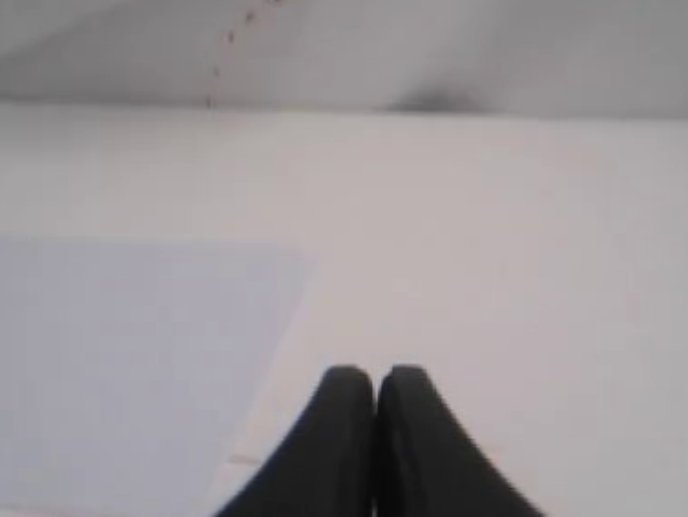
Input: Now find how far point [97, 232] is from point [327, 472]. (in inches)
Output: ~19.7 inches
Input: Estimate how far from the lens point [201, 486] is. (in inches)
Output: ~14.7 inches
Input: Depth reading at point [327, 472], in inches?
Output: ~3.4 inches
Input: Which is the far one, point [132, 123] or point [320, 302]?
Output: point [132, 123]
Input: How far from the camera would you say point [294, 2] is, in inches?
Output: ~26.6 inches
Input: Tell me the distance from the camera to point [97, 232]. (in inches)
Output: ~22.1 inches
Input: How far back from the lens is point [334, 130], in inches?
Output: ~26.9 inches
